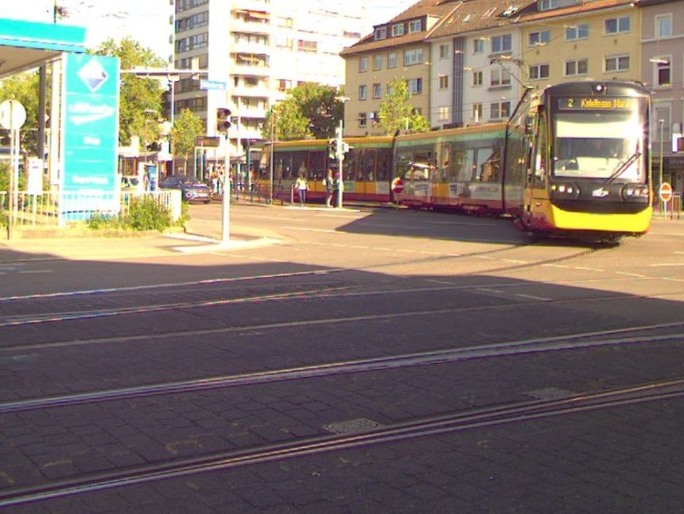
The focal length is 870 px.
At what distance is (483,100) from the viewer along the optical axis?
254ft

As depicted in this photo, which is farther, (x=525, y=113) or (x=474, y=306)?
(x=525, y=113)

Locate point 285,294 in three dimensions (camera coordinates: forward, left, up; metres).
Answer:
(9.69, 0.64, -0.39)

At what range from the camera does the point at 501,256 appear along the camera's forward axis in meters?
15.1

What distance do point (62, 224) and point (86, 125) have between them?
8.25 ft

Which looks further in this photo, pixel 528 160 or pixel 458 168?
pixel 458 168

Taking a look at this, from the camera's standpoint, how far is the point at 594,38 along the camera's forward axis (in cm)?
6894

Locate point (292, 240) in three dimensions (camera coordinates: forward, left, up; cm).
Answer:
(1856, 109, 35)

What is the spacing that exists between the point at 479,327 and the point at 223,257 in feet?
21.9

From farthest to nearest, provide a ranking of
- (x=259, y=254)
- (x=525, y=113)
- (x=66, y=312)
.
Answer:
(x=525, y=113), (x=259, y=254), (x=66, y=312)

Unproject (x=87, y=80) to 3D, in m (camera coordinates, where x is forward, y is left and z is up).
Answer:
(18.94, 5.79, 3.83)

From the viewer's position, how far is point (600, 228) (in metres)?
21.5

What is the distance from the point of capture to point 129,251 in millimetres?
15368

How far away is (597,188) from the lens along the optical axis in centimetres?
1880

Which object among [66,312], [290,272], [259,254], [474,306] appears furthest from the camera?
[259,254]

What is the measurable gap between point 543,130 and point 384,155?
22478mm

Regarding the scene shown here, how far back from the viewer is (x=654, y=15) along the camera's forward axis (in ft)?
215

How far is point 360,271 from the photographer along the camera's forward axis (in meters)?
12.1

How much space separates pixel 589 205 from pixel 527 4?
5881 cm

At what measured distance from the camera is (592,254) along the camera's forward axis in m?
15.9

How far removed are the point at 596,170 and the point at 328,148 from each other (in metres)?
22.8

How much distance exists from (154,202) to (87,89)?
2.93m
